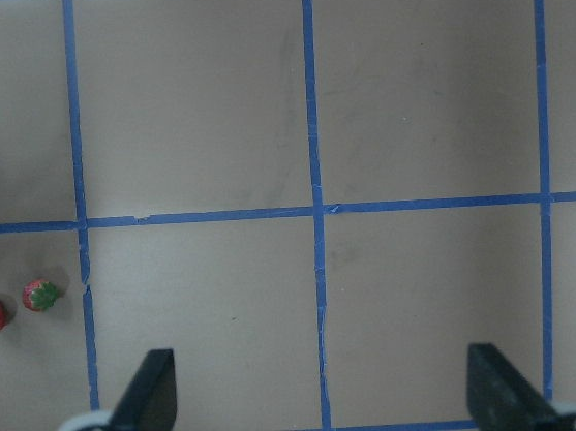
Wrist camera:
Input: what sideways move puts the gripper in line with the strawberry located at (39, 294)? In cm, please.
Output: 25.2 centimeters left to line up with the strawberry located at (39, 294).
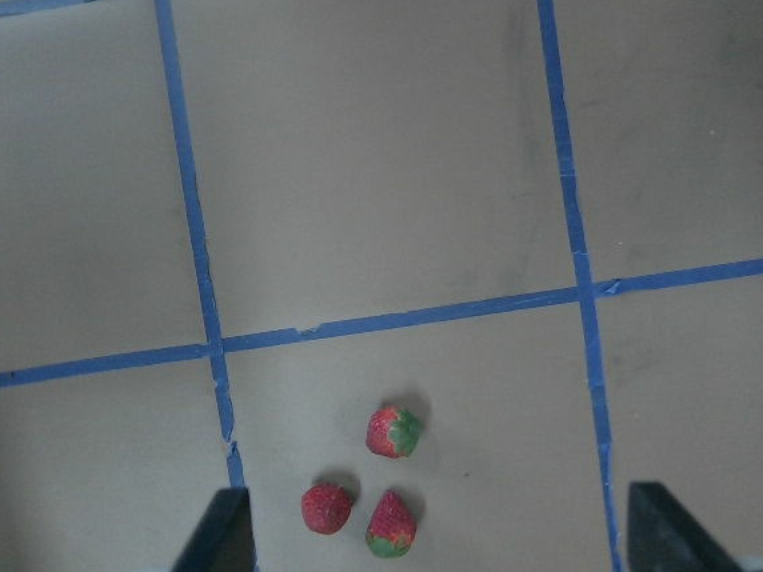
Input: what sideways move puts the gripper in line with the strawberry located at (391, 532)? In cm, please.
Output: 1.3 centimeters left to line up with the strawberry located at (391, 532).
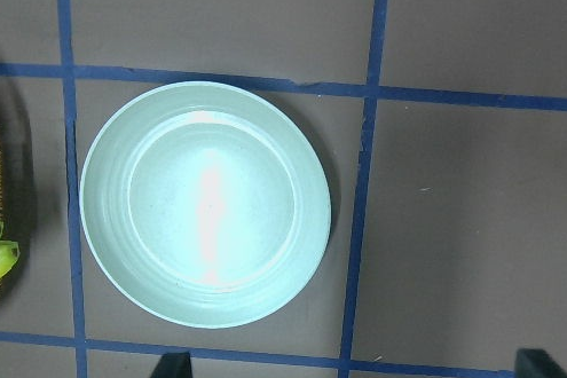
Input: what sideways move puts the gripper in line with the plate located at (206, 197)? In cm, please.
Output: 10.4 centimeters left to line up with the plate located at (206, 197).
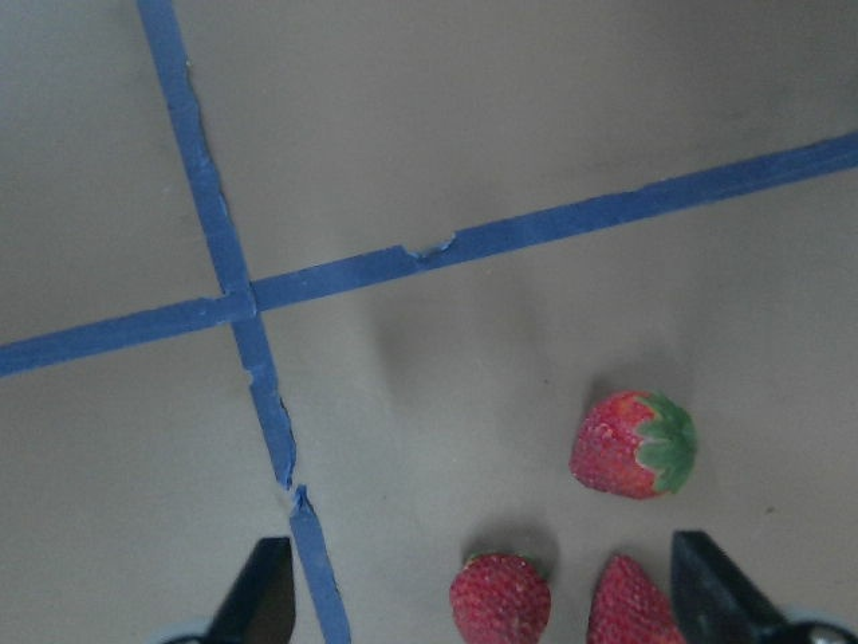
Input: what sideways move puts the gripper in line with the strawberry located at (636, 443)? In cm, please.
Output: 4.4 centimeters right to line up with the strawberry located at (636, 443).
